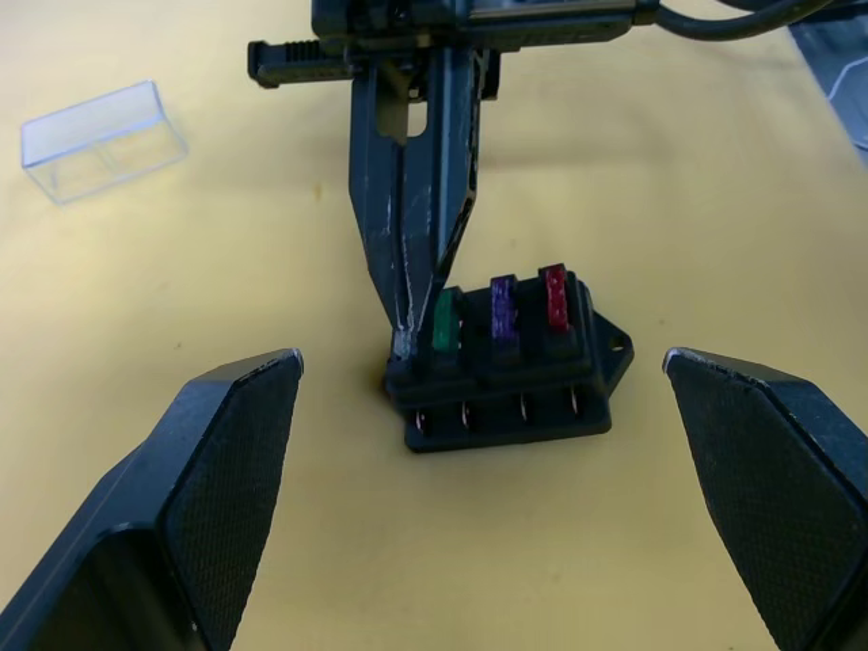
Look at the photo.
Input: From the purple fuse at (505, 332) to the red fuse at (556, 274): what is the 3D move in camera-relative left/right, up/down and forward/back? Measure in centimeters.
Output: Right: 1.5cm, up: 1.6cm, forward: 0.3cm.
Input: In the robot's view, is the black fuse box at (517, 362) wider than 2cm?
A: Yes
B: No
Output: A
